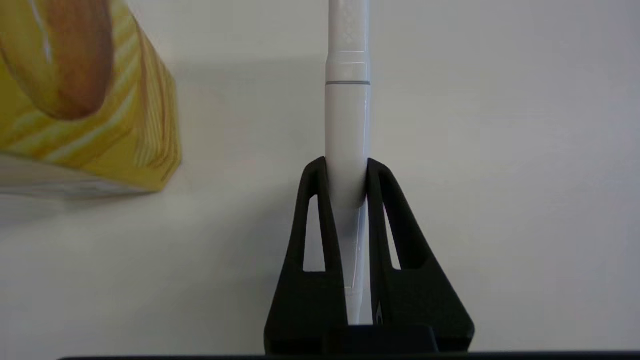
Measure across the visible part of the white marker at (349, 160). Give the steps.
Physical size ≈ 1.4 cm
Endpoints: (326, 160), (367, 161)
Size in the image = sqrt((367 - 326)^2 + (161 - 160)^2) = 41 px
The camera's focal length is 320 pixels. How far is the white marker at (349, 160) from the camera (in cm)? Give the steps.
Depth = focal length * physical size / size in the image = 320 * 1.4 / 41 = 10.9 cm
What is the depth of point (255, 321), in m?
0.148
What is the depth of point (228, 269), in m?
0.148
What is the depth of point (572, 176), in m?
0.184
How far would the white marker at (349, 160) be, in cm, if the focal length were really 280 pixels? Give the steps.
Depth = focal length * physical size / size in the image = 280 * 1.4 / 41 = 9.6 cm
